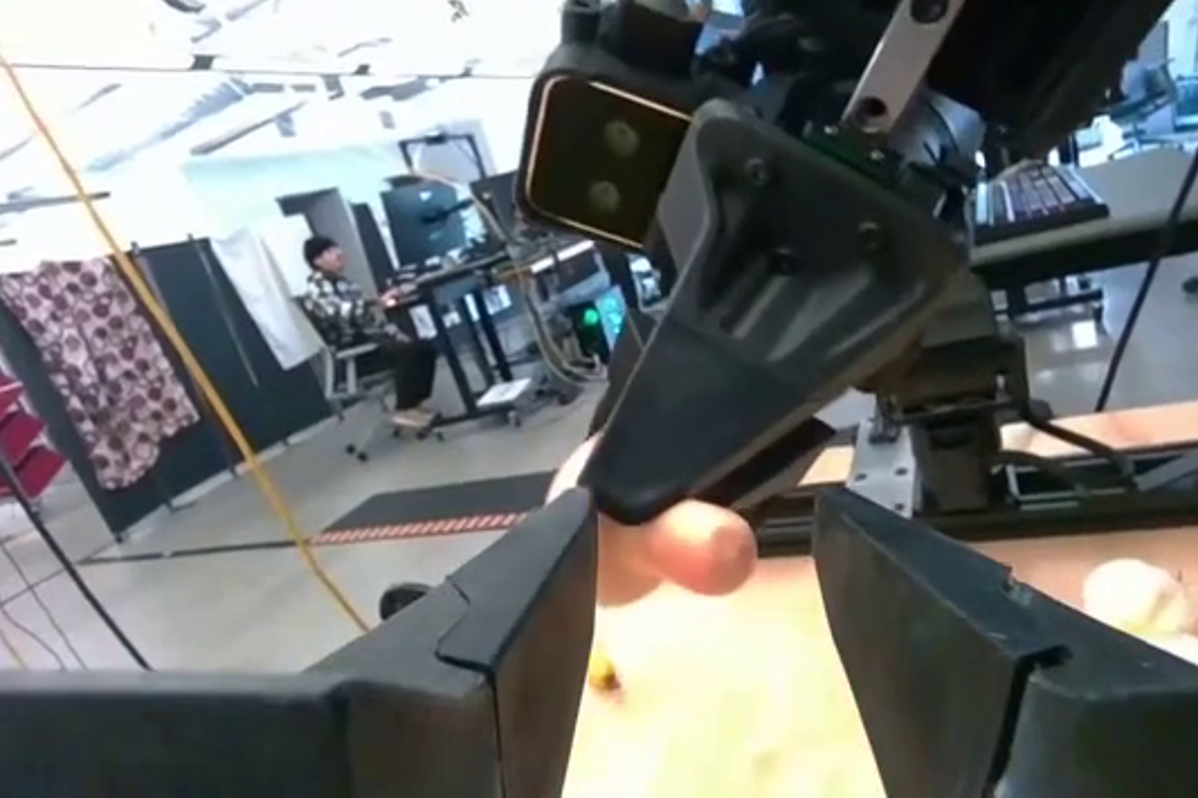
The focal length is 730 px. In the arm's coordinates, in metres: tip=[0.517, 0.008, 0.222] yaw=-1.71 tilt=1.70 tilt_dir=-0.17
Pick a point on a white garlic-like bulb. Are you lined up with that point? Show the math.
White garlic-like bulb: at (1140, 599)
Going straight down, the gripper lands at: (719, 538)
Offset right in the image ≈ 0.169 m
Offset up in the image ≈ 0.200 m (measured in the arm's xy plane; from this camera angle, the point appears below the landing spot)
Image right, in the arm's axes = (cos(yaw), sin(yaw)) = (cos(-1.71), sin(-1.71)) = (-0.139, -0.990)
Image up, in the arm's axes = (-sin(yaw), cos(yaw)) = (0.990, -0.139)
Move = offset right · image right + offset up · image up = 0.169 · (-0.139, -0.990) + 0.200 · (0.990, -0.139) = (0.175, -0.195) m
New position = tip + move = (0.517, 0.008) + (0.175, -0.195) = (0.692, -0.187) m
Length of the move = √(0.175² + (-0.195)²) = 0.262 m
Lined up (within 0.02 m)? 0.262 ≥ 0.02, so no
